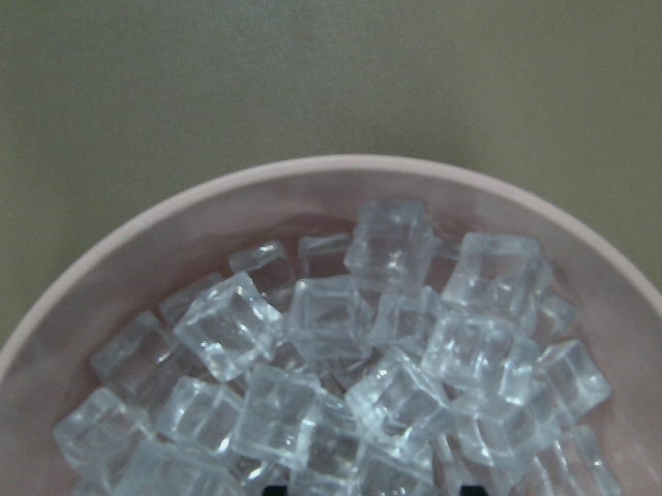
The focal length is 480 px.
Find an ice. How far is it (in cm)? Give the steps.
Position in the image: (231, 328)
Endpoints: (201, 294), (260, 360)
Span in the image = √((260 − 201)² + (360 − 294)²) = 89 px
True span ≈ 3.0 cm
Distance from the camera = focal length × true span ÷ span in the image = 480 × 3.0 ÷ 89 = 16.2 cm
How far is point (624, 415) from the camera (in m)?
0.154
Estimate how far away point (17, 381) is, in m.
0.122
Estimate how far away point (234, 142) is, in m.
0.211
